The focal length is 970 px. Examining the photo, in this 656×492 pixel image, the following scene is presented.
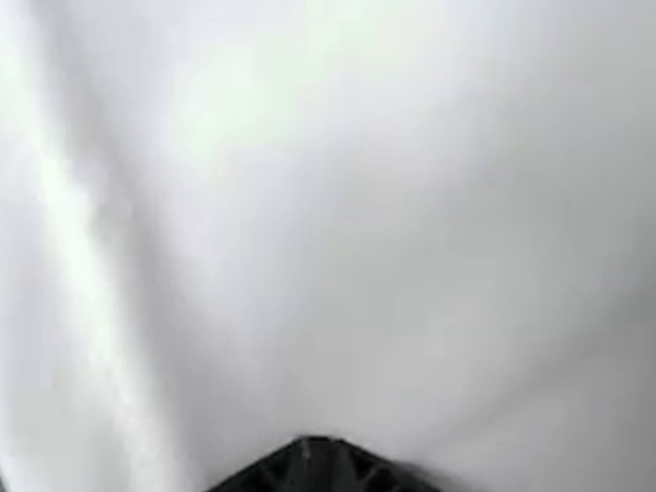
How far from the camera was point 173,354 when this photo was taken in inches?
4.56

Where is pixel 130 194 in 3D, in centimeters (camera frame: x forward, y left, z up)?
(10.7, 2.1, 0.5)

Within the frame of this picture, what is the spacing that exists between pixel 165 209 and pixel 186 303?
12 mm

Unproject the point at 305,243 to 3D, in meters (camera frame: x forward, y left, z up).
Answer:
(0.109, 0.002, 0.000)

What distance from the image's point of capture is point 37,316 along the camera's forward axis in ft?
0.371

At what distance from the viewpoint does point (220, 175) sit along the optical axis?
0.346ft

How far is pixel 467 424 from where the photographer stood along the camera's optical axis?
12.0 cm

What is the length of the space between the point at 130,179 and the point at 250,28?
2.1cm

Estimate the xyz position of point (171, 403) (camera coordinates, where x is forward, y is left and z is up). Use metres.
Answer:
(0.119, 0.019, -0.019)

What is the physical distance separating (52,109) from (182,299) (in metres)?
0.025

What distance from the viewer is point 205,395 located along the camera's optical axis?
11.8cm

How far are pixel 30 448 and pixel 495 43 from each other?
7.4 centimetres

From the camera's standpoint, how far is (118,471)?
12.2cm

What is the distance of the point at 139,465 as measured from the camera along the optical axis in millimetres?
122

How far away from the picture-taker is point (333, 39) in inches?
3.89

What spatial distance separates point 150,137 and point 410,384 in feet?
0.139

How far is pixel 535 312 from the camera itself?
0.112 metres
